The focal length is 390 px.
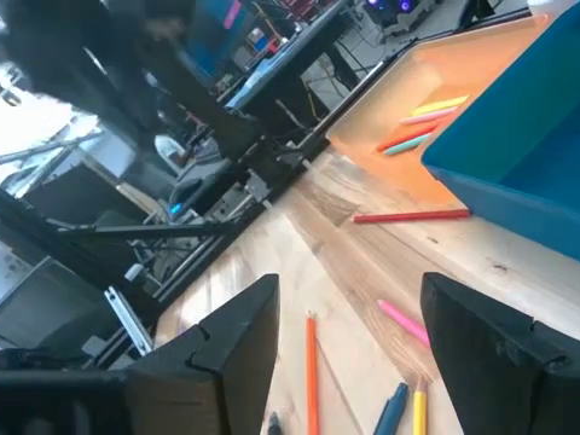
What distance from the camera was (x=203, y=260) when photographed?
77.7 centimetres

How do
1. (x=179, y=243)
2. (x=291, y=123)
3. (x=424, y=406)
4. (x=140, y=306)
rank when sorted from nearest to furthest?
(x=424, y=406) < (x=140, y=306) < (x=179, y=243) < (x=291, y=123)

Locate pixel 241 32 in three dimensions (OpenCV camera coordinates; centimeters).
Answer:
(-13.1, -50.3, 107.5)

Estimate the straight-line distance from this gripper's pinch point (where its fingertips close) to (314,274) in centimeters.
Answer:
34.8

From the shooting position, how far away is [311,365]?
0.343 m

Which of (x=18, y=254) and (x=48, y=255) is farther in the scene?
(x=18, y=254)

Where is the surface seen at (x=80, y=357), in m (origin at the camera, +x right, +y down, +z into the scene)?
(-0.914, 0.611, 1.760)

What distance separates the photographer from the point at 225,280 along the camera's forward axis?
0.658m

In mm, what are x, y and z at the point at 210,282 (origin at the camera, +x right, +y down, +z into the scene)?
(-139, 115, 705)

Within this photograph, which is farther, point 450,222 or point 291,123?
point 291,123

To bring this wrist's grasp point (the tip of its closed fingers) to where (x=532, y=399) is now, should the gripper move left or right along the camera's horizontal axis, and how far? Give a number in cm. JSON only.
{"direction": "right", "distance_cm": 2.0}

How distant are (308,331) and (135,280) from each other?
0.506 metres

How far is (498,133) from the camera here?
11.94 inches

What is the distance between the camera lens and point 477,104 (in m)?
0.290

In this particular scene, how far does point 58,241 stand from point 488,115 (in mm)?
709

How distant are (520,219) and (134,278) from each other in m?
0.707

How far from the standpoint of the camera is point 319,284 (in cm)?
43.1

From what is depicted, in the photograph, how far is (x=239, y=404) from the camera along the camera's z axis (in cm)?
6.9

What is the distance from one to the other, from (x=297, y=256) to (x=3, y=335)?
176.4 cm

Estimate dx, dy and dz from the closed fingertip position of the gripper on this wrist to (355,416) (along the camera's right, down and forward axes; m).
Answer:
(0.029, 0.121, 0.164)

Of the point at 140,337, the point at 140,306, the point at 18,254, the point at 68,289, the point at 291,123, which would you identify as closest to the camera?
the point at 140,337

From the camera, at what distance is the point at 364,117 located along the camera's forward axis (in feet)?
2.010

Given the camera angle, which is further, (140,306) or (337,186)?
(140,306)

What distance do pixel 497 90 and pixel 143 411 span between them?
0.328 metres

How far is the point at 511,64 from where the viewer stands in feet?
0.949

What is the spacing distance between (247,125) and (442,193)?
1.345ft

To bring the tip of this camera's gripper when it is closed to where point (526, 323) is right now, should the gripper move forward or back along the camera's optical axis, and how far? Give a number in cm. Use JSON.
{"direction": "back", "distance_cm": 3.8}
